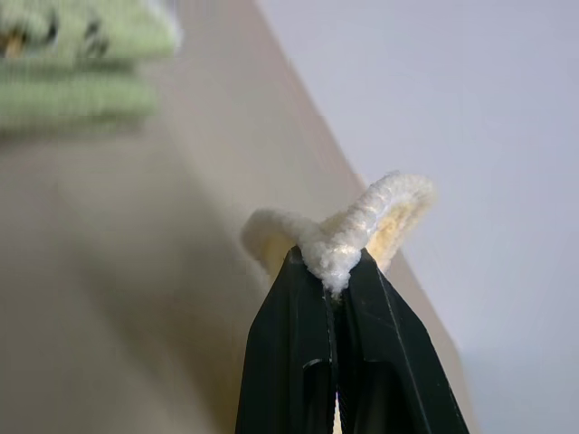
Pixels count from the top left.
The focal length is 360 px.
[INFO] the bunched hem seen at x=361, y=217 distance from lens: 3.3in
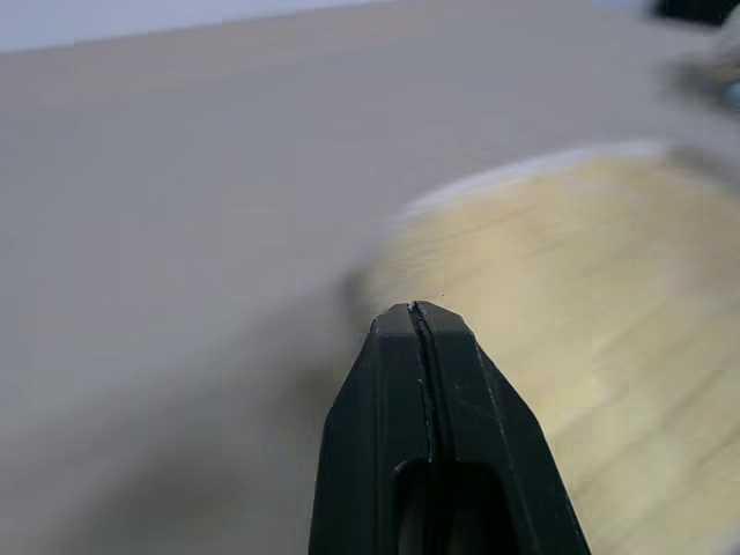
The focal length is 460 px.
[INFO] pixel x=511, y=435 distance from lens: 2.4in
